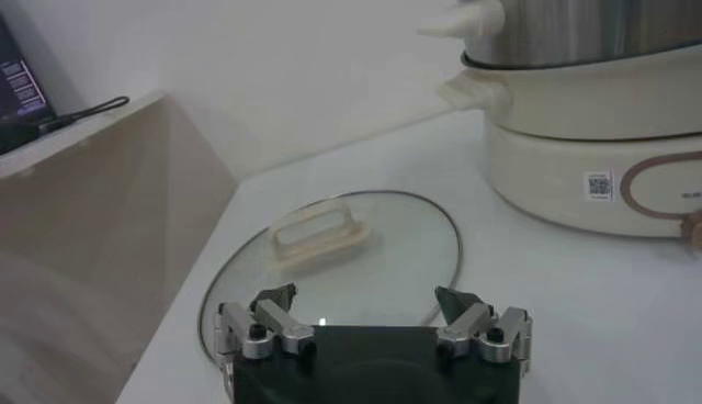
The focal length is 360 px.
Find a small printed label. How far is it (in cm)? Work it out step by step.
Position in the image: (598, 180)
Edge pixels: (598, 172), (598, 200)
Apparent size = 200 - 172 = 28 px
Physical size: about 2.2 cm
Distance from the camera = focal length * physical size / apparent size = 360 * 2.2 / 28 = 28.3 cm
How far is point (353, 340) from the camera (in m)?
0.158
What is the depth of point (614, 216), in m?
0.279
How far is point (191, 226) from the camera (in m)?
0.776
